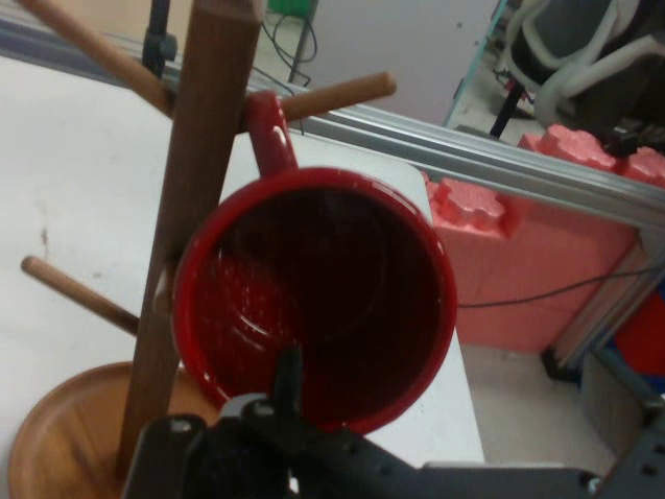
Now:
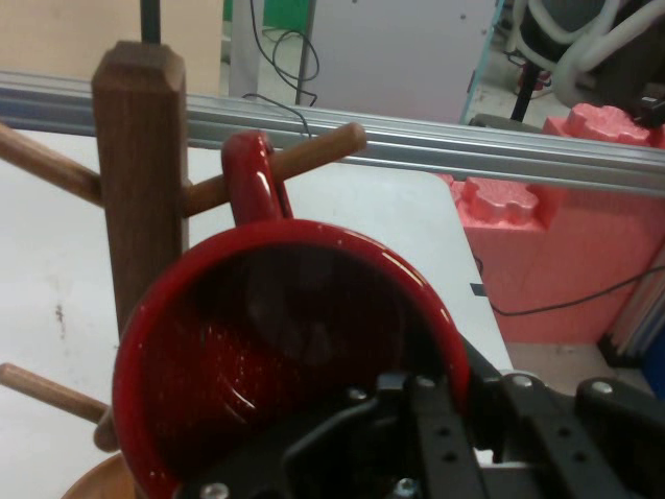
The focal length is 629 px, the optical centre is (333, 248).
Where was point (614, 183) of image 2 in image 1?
[577, 202]
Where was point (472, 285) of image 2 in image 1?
hidden
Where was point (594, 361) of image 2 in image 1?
[535, 371]
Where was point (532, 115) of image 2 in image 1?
[510, 132]
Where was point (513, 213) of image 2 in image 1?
[479, 219]
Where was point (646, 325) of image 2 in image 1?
[588, 342]
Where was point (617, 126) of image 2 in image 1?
[587, 151]
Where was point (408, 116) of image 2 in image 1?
[395, 112]
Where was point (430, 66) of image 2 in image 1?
[422, 67]
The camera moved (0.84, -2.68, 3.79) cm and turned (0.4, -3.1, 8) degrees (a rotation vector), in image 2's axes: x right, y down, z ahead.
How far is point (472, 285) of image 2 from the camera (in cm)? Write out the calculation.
In image 1: hidden, so can't triangulate
Estimated depth ~ 62.1 cm
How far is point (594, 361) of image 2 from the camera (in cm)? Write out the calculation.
In image 1: (535, 371)
Lens distortion: small
Corrected for the turn = (535, 371) rotated by (-0.4, 3.1, -8) degrees = (589, 346)
Shift in y = 346 - 361 = -15 px
Pixels from centre = 346 - 248 = 98 px
Depth = (focal length * move down - pixels from centre * move ahead) / shift = (629 * (-2.68) - 98 * 3.79) / (-15) = (-1685.72 - 371.42) / (-15) = -2057.14 / (-15) = 137.1 cm
